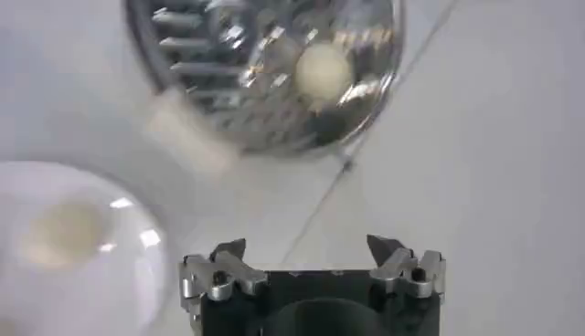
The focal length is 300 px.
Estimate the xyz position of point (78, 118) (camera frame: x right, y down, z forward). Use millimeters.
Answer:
(-278, -69, 378)

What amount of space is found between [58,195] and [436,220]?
2.390 feet

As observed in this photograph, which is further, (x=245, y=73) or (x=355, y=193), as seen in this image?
(x=355, y=193)

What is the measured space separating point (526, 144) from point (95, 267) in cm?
105.0

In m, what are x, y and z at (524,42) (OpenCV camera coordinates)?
(0.590, -0.334, 0.756)

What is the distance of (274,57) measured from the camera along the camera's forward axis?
354mm

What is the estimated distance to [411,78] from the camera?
0.646 metres

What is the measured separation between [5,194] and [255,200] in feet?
1.054

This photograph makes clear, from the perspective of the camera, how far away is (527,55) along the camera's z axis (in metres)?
0.768

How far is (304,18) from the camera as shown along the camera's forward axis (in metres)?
0.365

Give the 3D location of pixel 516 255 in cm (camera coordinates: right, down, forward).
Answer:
(63.7, 23.7, 84.3)

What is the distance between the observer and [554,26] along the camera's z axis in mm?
767

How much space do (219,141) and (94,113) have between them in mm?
229

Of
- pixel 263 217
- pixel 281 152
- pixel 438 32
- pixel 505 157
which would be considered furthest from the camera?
pixel 505 157

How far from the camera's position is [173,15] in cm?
29.0

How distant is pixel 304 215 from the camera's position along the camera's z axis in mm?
571

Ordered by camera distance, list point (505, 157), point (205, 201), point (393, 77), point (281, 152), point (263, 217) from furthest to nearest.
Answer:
point (505, 157) → point (263, 217) → point (205, 201) → point (393, 77) → point (281, 152)

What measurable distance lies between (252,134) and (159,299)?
28.6 cm

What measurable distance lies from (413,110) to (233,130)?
0.456 meters

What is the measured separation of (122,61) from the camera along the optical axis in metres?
0.398

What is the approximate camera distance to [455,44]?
67.1cm

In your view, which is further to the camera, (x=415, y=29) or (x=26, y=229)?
(x=415, y=29)

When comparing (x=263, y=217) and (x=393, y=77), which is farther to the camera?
(x=263, y=217)
